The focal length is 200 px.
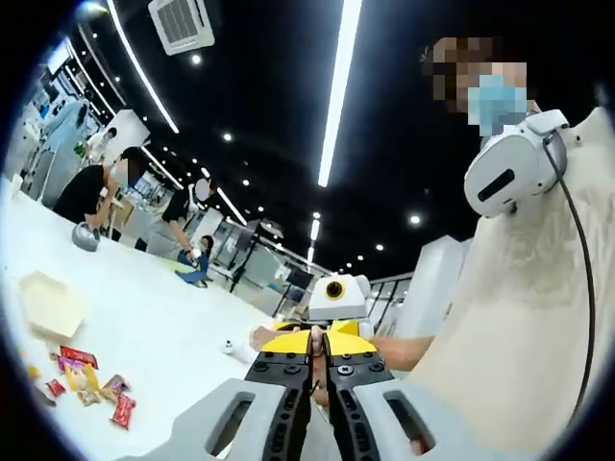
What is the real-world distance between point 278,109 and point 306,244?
11.839 ft

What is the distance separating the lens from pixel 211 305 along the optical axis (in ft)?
3.566

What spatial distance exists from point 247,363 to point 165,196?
18.381 ft

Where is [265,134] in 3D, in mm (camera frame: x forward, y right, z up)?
(2732, -720, 1529)

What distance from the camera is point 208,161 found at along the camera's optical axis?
419.1cm

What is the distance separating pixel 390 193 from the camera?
272.0 centimetres

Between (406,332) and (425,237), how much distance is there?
1702 millimetres

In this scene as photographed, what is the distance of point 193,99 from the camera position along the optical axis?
2397mm

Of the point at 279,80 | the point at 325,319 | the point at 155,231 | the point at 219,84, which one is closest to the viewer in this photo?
the point at 325,319

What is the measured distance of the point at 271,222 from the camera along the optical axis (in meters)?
5.244

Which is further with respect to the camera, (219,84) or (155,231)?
(219,84)

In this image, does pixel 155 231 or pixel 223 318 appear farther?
pixel 155 231

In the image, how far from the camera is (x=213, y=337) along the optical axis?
2.267ft

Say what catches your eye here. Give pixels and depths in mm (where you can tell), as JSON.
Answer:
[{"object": "beige shirt", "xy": [519, 316]}, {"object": "white headset", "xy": [507, 173]}, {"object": "white table", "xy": [163, 316], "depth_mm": 571}, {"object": "grey kettle", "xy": [85, 236]}, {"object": "beige hexagonal container", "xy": [46, 303]}]

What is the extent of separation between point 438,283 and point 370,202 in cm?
161.6

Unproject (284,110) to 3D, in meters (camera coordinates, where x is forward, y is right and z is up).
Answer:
(2.194, -0.361, 1.581)

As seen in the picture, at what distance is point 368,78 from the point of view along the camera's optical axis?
1.402 metres

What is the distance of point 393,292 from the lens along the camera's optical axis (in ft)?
15.248
